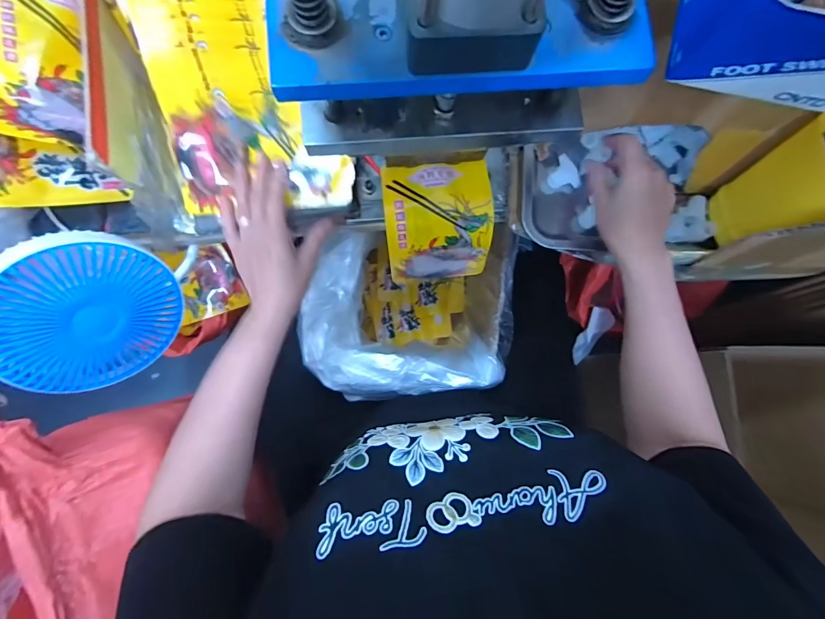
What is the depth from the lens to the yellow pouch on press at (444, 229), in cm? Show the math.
Edge pixels: (437, 163), (437, 278)
Physical size across the line of sight ≈ 13.4 cm
Size in the image = 278 - 163 = 115 px
Focal length ≈ 380 px
Depth = focal length · physical size / size in the image = 380 · 13.4 / 115 = 44.3 cm
